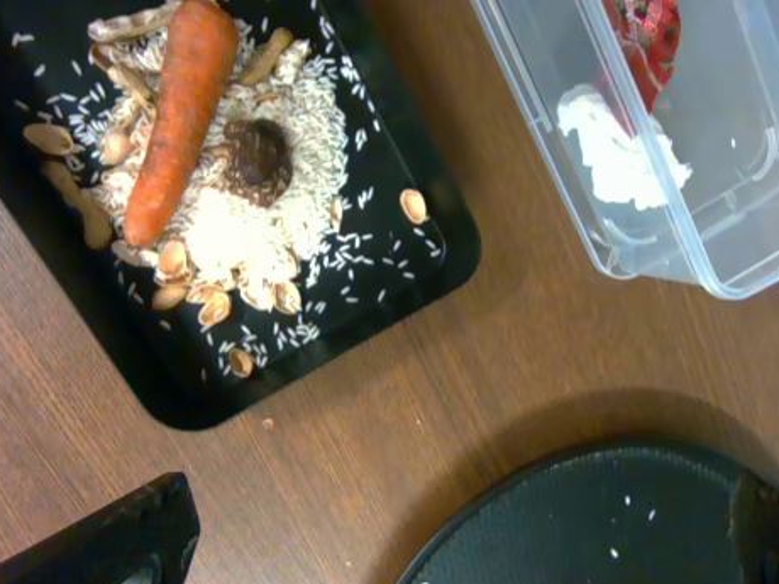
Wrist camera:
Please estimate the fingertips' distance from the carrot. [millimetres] 260 mm
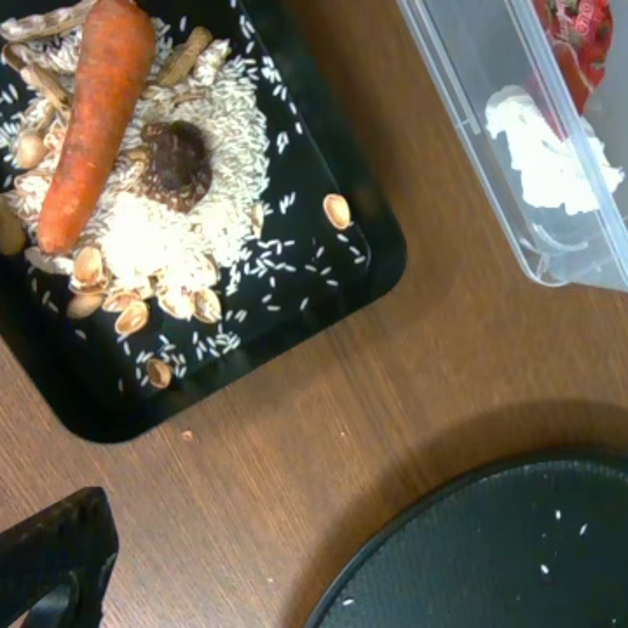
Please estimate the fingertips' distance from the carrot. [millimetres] 261 mm
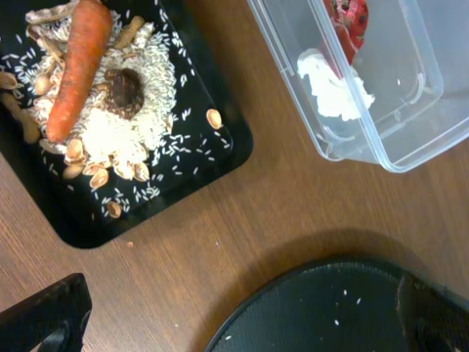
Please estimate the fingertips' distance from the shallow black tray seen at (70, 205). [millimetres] 254 mm
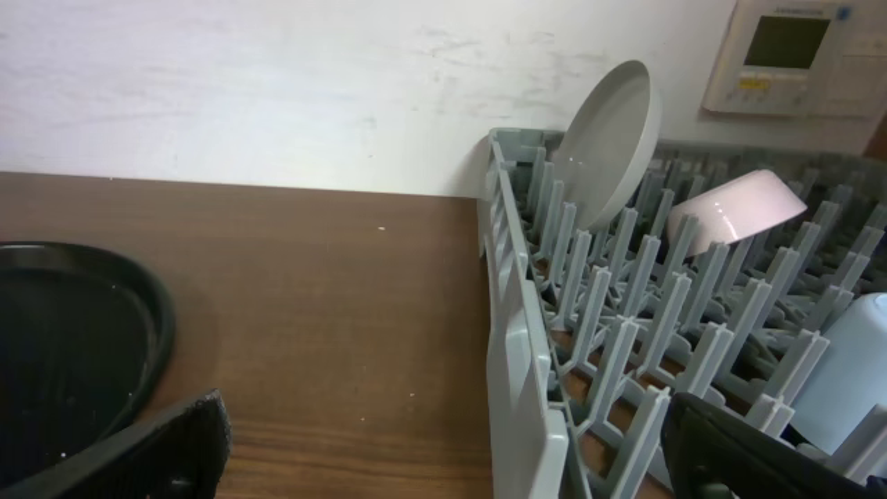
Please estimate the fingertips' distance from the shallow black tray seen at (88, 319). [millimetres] 387 mm
